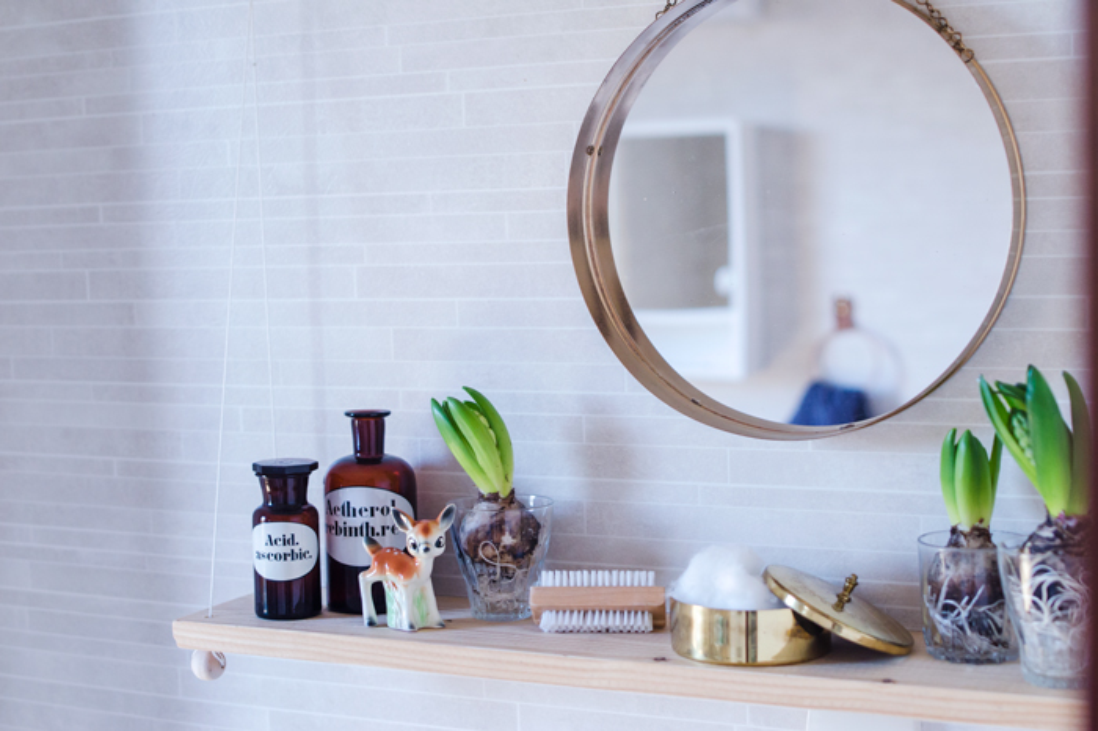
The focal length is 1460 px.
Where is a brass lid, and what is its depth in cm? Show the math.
Pixel: (838, 610)
Opposite edges: (766, 571), (912, 647)
Apparent size = √((912 - 766)² + (647 - 571)²) = 165 px
Actual size ≈ 11.2 cm
Depth = focal length × actual size / apparent size = 1460 × 11.2 / 165 = 99.1 cm
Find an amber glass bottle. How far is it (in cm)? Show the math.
Pixel: (363, 509)
Opposite edges: (345, 612), (380, 411)
Apparent size = √((380 - 345)² + (612 - 411)²) = 204 px
Actual size ≈ 15.8 cm
Depth = focal length × actual size / apparent size = 1460 × 15.8 / 204 = 113.1 cm
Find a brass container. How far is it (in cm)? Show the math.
Pixel: (745, 636)
Opposite edges: (672, 629), (830, 643)
Apparent size = √((830 - 672)² + (643 - 629)²) = 159 px
Actual size ≈ 10.9 cm
Depth = focal length × actual size / apparent size = 1460 × 10.9 / 159 = 100.1 cm
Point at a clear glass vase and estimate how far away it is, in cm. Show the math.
Pixel: (1047, 612)
Opposite edges: (1023, 538), (1065, 687)
Apparent size = √((1065 - 1023)² + (687 - 538)²) = 155 px
Actual size ≈ 9.9 cm
Depth = focal length × actual size / apparent size = 1460 × 9.9 / 155 = 93.3 cm
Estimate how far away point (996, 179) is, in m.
1.03
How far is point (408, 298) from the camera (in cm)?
121.2
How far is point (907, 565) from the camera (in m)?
1.08
